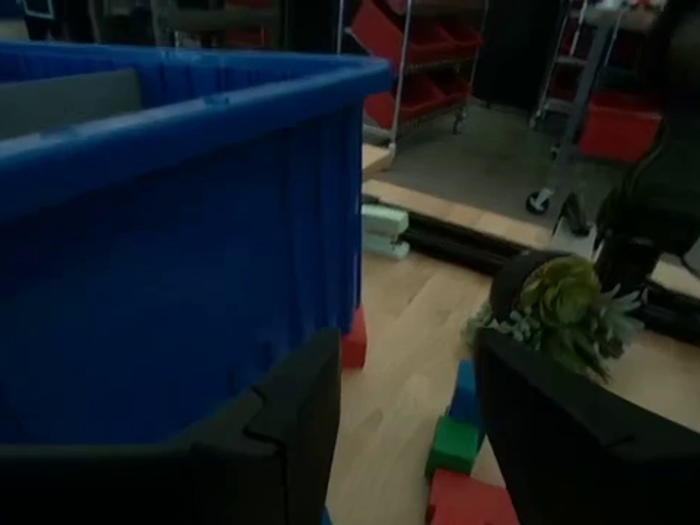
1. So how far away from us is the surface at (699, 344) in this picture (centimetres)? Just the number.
46.6
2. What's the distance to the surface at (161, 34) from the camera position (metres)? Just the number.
3.018
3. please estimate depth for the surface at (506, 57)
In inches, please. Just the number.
146.4
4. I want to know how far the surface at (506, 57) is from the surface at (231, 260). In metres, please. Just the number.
4.079
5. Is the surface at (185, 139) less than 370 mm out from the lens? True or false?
true
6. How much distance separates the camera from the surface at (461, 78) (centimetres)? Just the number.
338.4
